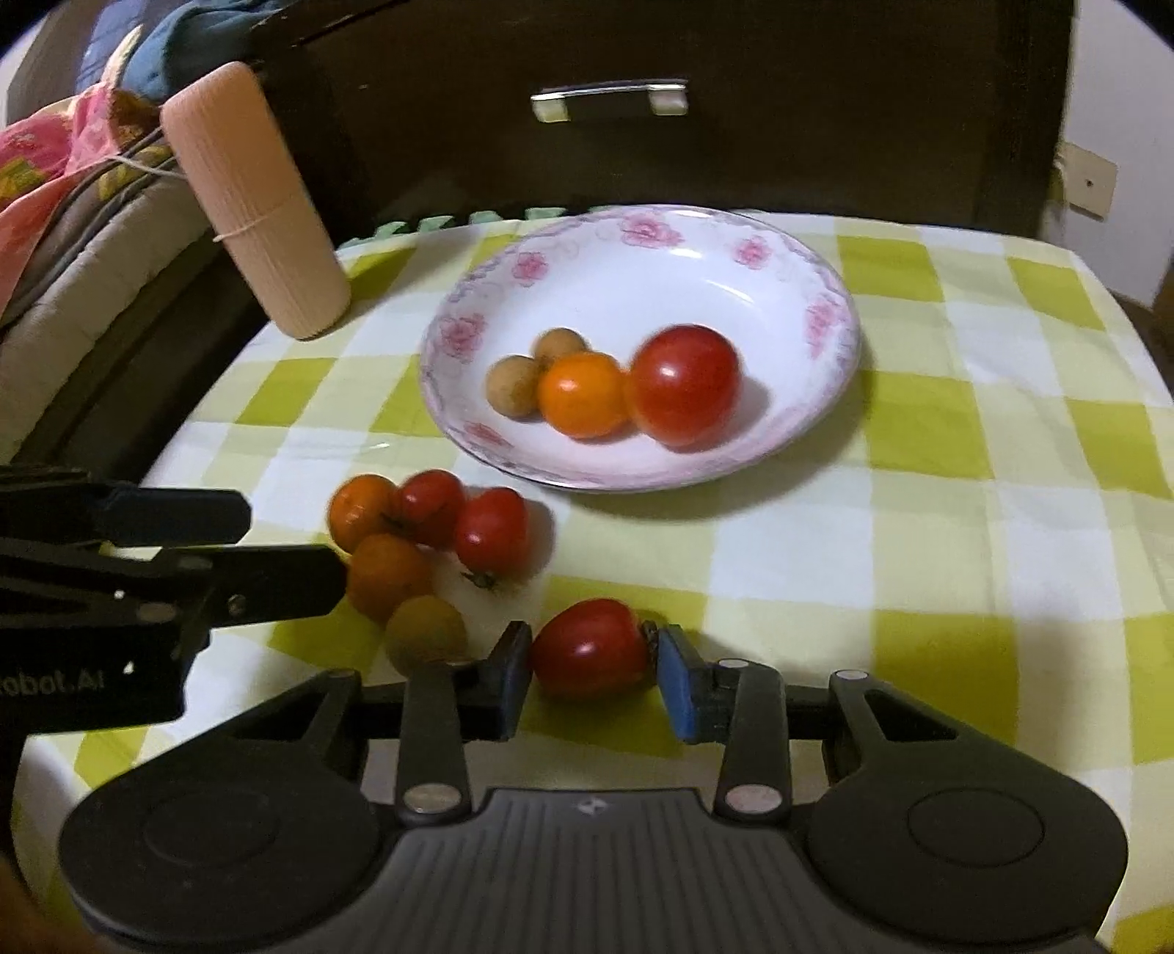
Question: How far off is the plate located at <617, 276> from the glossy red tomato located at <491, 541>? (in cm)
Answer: 16.2

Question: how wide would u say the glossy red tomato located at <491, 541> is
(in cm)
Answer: 2.6

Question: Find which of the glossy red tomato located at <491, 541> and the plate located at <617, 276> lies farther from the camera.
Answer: plate

